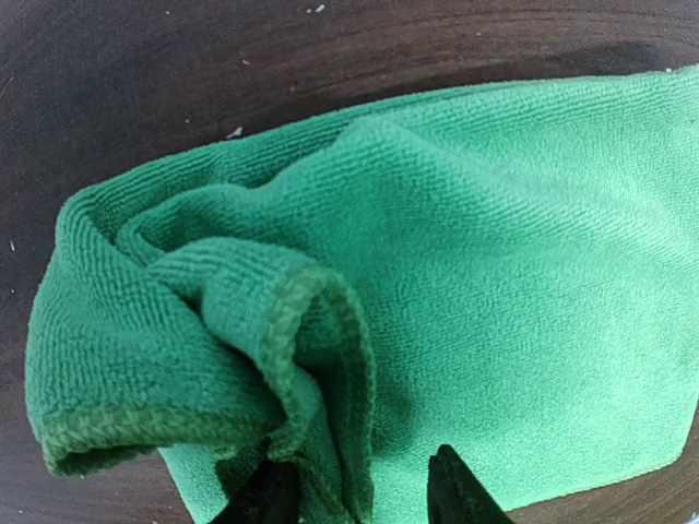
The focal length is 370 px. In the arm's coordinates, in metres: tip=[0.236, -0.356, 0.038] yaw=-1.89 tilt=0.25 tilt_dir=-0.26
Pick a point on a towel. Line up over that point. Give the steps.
Towel: pixel (341, 294)
Going straight down, the gripper lands at: (362, 462)
Gap right in the image ≈ -0.005 m
Gap up in the image ≈ 0.051 m
Image right, in the arm's axes = (cos(yaw), sin(yaw)) = (cos(-1.89), sin(-1.89)) = (-0.314, -0.949)
Image up, in the arm's axes = (-sin(yaw), cos(yaw)) = (0.949, -0.314)
Move = gap right × image right + gap up × image up = -0.005 × (-0.314, -0.949) + 0.051 × (0.949, -0.314) = (0.050, -0.011) m
Goal = tip + move = (0.236, -0.356) + (0.050, -0.011) = (0.286, -0.367) m
Length of the move = √(0.050² + (-0.011)²) = 0.051 m
Already lined up (within 0.02 m)? 0.051 ≥ 0.02, so no
